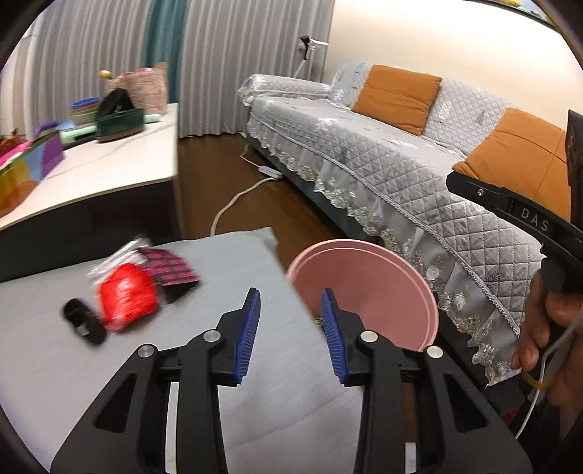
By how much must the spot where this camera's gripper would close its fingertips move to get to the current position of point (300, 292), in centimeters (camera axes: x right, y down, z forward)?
(1.5, 6.0, 25.0)

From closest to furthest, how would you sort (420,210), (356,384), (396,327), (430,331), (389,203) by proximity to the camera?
(356,384) < (430,331) < (396,327) < (420,210) < (389,203)

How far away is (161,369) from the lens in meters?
0.055

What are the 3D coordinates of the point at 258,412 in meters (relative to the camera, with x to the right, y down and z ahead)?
(-0.028, 0.148, 0.146)

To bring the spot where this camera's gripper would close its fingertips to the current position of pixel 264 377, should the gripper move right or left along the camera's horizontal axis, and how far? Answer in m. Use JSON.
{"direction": "left", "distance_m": 0.024}

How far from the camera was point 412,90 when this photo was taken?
2.966ft

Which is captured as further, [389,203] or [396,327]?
[389,203]

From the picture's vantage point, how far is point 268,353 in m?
0.193

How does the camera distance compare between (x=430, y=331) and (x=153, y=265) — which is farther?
(x=430, y=331)

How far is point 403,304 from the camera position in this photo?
37.5 cm

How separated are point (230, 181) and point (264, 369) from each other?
1104mm

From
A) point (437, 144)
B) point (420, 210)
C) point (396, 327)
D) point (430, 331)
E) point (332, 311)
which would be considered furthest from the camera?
point (437, 144)

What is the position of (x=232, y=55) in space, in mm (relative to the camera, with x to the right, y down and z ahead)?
(-529, -1619, 1448)

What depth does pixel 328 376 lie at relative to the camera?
0.181m

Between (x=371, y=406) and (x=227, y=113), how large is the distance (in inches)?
87.72

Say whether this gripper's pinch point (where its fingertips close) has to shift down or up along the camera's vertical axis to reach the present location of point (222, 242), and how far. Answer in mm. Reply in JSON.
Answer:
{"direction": "up", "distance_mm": 29}

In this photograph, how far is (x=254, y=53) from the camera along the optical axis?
4.975 feet

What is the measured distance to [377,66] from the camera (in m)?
1.062

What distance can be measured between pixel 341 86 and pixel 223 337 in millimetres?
1906

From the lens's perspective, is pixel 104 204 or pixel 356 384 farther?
pixel 104 204

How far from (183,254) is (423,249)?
0.539 metres

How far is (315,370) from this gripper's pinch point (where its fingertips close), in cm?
10.7

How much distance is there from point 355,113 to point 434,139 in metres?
0.494

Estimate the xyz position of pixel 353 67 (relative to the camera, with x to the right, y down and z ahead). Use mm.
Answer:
(484, -1340, 1339)

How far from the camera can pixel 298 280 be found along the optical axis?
0.355m

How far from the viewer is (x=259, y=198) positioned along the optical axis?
3.417ft

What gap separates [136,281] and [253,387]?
0.530 feet
